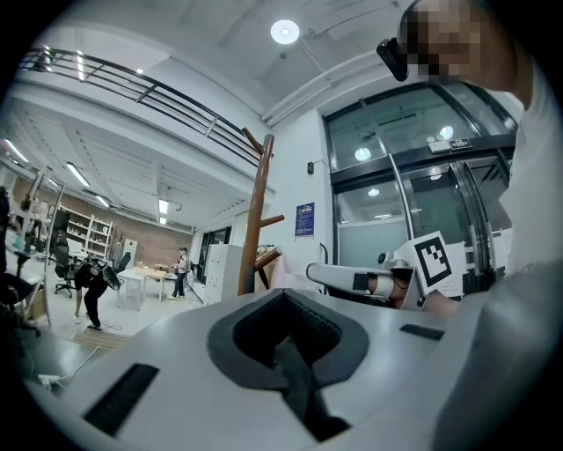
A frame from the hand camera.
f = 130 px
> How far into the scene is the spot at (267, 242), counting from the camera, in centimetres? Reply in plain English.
The spot at (267, 242) appears at a camera distance of 220.8 cm.
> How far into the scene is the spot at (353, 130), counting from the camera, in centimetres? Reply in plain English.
The spot at (353, 130) appears at a camera distance of 212.0 cm.
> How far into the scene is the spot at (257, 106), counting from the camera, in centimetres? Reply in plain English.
The spot at (257, 106) appears at a camera distance of 270.8 cm.
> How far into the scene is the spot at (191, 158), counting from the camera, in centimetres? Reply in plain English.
The spot at (191, 158) appears at a camera distance of 144.4 cm.
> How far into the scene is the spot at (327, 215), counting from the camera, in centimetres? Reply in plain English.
The spot at (327, 215) appears at a camera distance of 171.8 cm.
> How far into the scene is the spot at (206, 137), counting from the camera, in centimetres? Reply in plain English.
The spot at (206, 137) appears at a camera distance of 157.3 cm.
